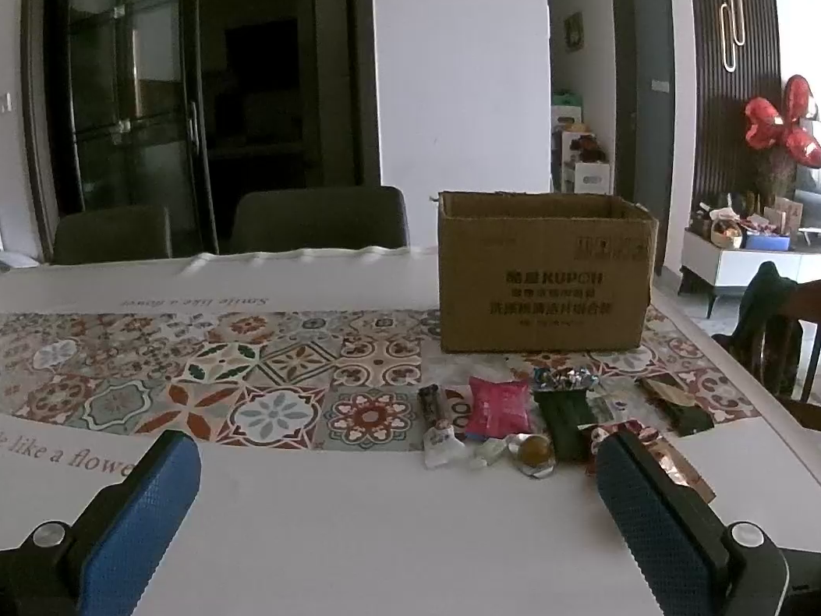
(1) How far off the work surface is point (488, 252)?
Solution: 117 mm
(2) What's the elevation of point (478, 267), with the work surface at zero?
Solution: 101 mm
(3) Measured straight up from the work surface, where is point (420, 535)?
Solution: 0 mm
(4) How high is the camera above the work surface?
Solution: 258 mm
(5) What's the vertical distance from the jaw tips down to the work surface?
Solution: 176 mm
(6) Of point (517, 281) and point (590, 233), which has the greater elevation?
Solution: point (590, 233)
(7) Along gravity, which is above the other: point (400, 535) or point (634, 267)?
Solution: point (634, 267)
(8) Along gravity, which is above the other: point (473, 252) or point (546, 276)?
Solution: point (473, 252)
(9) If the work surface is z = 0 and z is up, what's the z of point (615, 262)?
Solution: 108 mm
